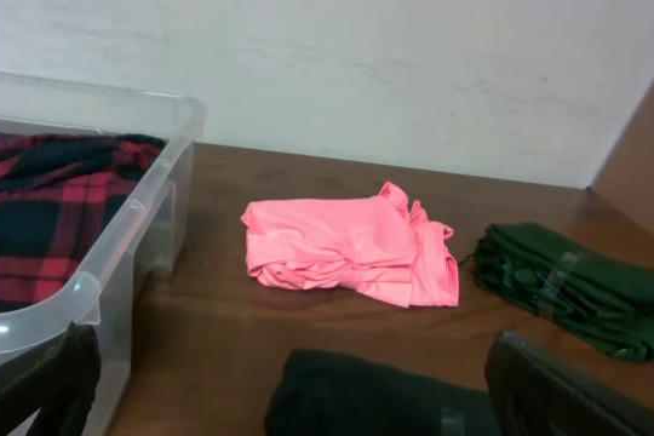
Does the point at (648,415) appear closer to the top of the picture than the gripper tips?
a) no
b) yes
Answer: a) no
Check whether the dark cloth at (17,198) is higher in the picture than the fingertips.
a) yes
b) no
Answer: a) yes
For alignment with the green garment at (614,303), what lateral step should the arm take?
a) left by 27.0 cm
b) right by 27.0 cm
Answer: b) right by 27.0 cm
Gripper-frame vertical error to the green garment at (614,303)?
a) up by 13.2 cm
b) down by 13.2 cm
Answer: b) down by 13.2 cm
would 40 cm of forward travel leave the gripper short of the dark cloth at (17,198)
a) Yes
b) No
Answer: b) No
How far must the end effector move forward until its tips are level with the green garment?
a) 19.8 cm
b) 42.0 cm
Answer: a) 19.8 cm
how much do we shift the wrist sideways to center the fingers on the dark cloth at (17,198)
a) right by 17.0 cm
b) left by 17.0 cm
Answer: b) left by 17.0 cm
